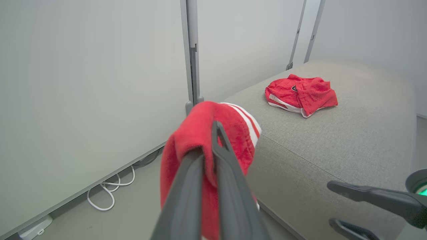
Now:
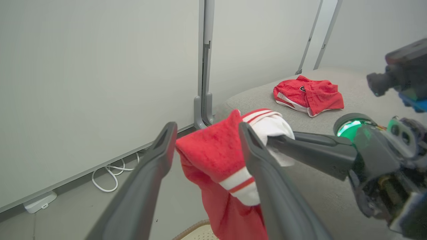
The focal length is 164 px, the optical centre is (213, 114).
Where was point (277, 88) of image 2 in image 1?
[268, 88]
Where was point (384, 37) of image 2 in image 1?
[373, 23]
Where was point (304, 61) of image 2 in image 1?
[294, 54]
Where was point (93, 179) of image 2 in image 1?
[89, 198]
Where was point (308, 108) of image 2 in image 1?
[301, 109]
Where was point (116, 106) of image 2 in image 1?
[103, 122]
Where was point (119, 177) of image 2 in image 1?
[115, 193]
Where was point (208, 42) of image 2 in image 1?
[194, 45]
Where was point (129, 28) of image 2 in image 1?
[108, 40]
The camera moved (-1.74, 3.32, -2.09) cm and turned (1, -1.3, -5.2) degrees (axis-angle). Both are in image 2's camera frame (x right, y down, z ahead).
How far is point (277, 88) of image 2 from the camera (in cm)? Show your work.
Match in image 1: (268, 88)
Lens distortion: small
With the camera's turn undone = (268, 88) rotated by (-1, 1.3, 5.2) degrees = (274, 96)
Parallax in y = 96 - 88 = 8 px, too small to triangulate
Depth ~ 58.2 cm
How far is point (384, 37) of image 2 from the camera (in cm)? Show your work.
Match in image 1: (373, 23)
Lens distortion: too large to triangulate
Depth ~ 102.4 cm
